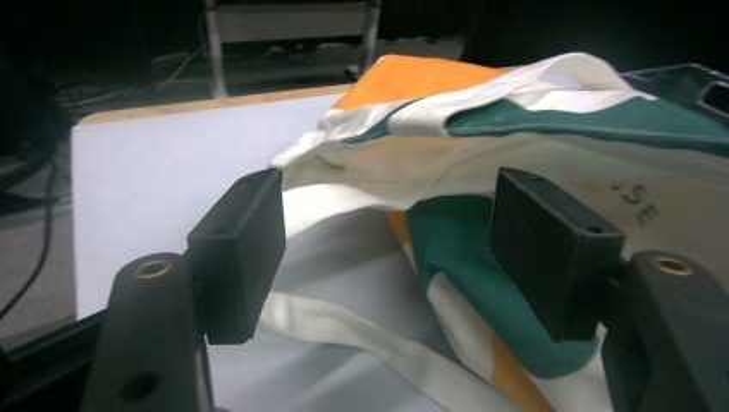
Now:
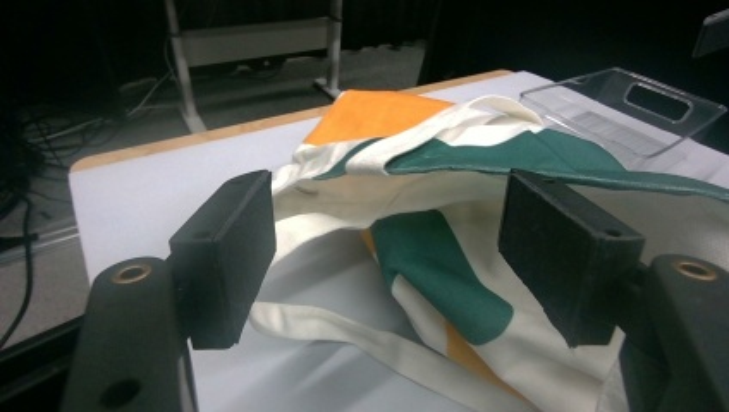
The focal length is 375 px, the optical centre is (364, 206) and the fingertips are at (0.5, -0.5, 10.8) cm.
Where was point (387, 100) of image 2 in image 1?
[437, 66]
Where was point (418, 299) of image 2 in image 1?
[462, 307]
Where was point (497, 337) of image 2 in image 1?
[572, 373]
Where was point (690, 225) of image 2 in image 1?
out of view
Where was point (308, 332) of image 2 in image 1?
[318, 332]
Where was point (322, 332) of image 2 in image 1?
[335, 334]
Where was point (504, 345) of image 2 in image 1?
[580, 385]
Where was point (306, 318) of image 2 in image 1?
[318, 315]
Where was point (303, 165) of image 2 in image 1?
[330, 131]
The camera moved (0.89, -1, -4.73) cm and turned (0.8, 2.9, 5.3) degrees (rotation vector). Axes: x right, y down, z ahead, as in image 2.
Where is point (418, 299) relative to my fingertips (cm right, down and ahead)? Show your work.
Same point in image 1: (462, 307)
Lens distortion: small
Without the rotation = (462, 307) rotated by (-0.8, -2.9, -5.3) degrees = (451, 303)
Parallax in x = 451 − 418 = 33 px
Pixels from centre = 451 − 364 = 87 px
Depth = (focal length × move right − pixels from centre × move ahead) / parallax = (375 × 0.89 − 87 × (-4.73)) / 33 = (333.75 − (-411.51)) / 33 = 745.26 / 33 = 22.6 cm
Right of the camera = (x − centre x) × depth / focal length = (418 − 364) × 22.6 / 375 = 3.3 cm
Down from the camera = (y − centre y) × depth / focal length = (299 − 206) × 22.6 / 375 = 5.6 cm
Offset = (right, down, depth) − fingertips = (3.3, 5.6, 22.6) − (0.5, -0.5, 10.8) = (2.8, 6.1, 11.8) cm
If I closed now, would that point be between the fingertips? no
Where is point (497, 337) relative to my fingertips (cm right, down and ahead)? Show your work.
Same point in image 1: (572, 373)
Lens distortion: small
Without the rotation = (572, 373) rotated by (-0.8, -2.9, -5.3) degrees = (563, 356)
Parallax in x = 563 − 497 = 66 px
Pixels from centre = 563 − 364 = 199 px
Depth = (focal length × move right − pixels from centre × move ahead) / parallax = (375 × 0.89 − 199 × (-4.73)) / 66 = (333.75 − (-941.27)) / 66 = 1275.02 / 66 = 19.3 cm
Right of the camera = (x − centre x) × depth / focal length = (497 − 364) × 19.3 / 375 = 6.8 cm
Down from the camera = (y − centre y) × depth / focal length = (337 − 206) × 19.3 / 375 = 6.7 cm
Offset = (right, down, depth) − fingertips = (6.8, 6.7, 19.3) − (0.5, -0.5, 10.8) = (6.3, 7.2, 8.5) cm
If I closed now, would that point be between the fingertips? no
